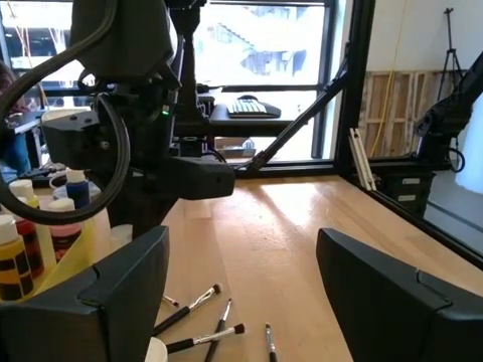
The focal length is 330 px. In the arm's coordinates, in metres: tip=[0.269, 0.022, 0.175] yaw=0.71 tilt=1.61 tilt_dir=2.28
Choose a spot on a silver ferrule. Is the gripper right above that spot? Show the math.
Silver ferrule: pixel (207, 338)
Going straight down, the gripper lands: below the picture
Offset right in the picture ≈ -0.016 m
Offset up in the picture ≈ 0.147 m
Picture right, in the arm's axes = (cos(yaw), sin(yaw)) = (cos(0.71), sin(0.71)) = (0.758, 0.652)
Picture up, in the arm's axes = (-sin(yaw), cos(yaw)) = (-0.652, 0.758)
Move = offset right × picture right + offset up × picture up = -0.016 × (0.758, 0.652) + 0.147 × (-0.652, 0.758) = (-0.108, 0.101) m
Target = tip + move = (0.269, 0.022) + (-0.108, 0.101) = (0.161, 0.123) m
Distance to move = √((-0.108)² + 0.101²) = 0.148 m
Lined up (within 0.02 m)? 0.148 ≥ 0.02, so no
